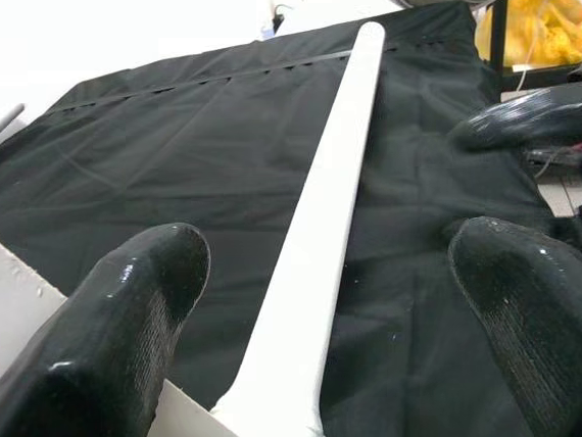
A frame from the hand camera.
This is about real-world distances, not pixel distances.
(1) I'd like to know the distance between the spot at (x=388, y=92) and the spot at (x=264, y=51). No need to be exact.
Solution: 232 mm
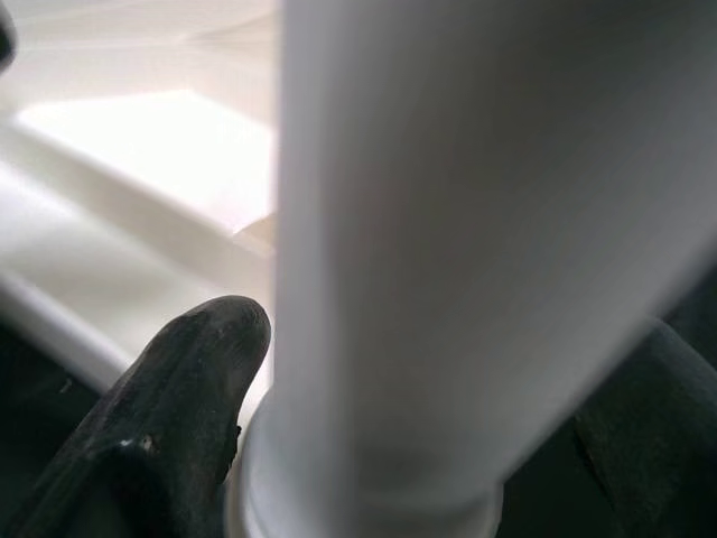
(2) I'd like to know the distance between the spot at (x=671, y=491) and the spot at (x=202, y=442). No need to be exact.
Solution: 69 mm
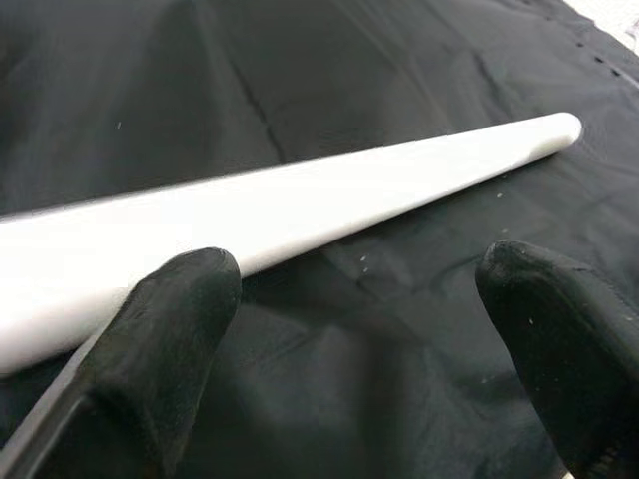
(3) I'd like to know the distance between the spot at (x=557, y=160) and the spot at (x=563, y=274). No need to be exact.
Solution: 222 mm
